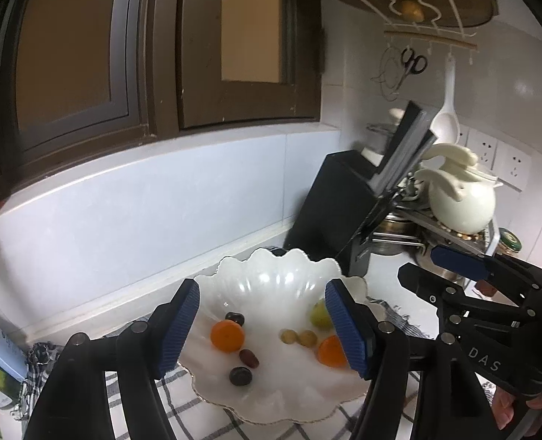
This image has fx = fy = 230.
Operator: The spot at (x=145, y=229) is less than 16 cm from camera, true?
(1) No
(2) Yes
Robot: 1
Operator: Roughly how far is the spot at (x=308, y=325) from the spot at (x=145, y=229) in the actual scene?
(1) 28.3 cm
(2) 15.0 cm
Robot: 1
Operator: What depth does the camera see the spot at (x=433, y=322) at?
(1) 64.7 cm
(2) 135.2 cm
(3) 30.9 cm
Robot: 3
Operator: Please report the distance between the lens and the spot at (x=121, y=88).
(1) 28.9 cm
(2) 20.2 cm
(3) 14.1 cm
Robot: 1
